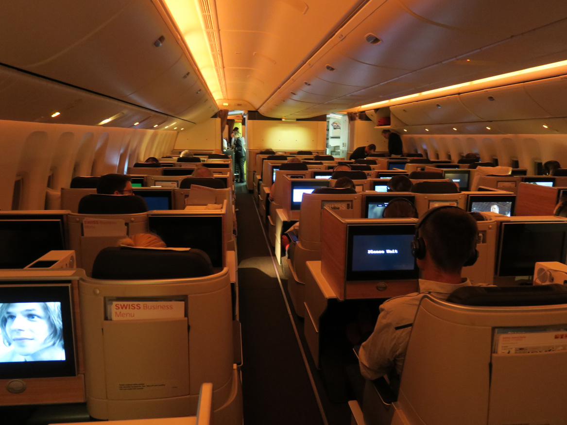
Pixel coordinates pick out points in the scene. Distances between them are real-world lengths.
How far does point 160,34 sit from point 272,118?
55.0ft

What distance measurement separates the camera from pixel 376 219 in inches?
135

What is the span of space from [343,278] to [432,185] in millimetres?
2686

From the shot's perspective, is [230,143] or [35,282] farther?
[230,143]

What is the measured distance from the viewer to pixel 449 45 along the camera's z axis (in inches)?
172

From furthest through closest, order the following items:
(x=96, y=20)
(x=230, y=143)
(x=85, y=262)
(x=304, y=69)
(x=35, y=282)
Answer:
(x=230, y=143)
(x=304, y=69)
(x=85, y=262)
(x=96, y=20)
(x=35, y=282)

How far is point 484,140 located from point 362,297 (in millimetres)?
12825

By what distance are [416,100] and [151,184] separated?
9888 millimetres

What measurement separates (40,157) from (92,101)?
1.43 m

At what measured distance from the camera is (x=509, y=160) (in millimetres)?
13521

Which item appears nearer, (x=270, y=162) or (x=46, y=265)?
(x=46, y=265)

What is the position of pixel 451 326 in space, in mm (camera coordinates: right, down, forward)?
(657, 444, 1627)

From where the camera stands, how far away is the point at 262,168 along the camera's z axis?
14.0 meters

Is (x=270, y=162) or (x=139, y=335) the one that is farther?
(x=270, y=162)

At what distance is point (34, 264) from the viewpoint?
2.31 meters

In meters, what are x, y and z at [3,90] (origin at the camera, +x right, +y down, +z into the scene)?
(-2.33, -1.02, 3.51)

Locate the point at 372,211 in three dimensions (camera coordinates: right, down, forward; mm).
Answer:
(1059, -17, 4966)

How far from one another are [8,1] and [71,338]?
69.5 inches

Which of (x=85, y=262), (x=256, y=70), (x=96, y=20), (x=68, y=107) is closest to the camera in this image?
(x=96, y=20)

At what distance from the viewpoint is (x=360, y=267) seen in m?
3.52

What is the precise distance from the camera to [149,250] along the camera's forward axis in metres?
2.16

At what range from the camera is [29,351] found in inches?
71.5

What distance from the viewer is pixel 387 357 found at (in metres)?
2.17
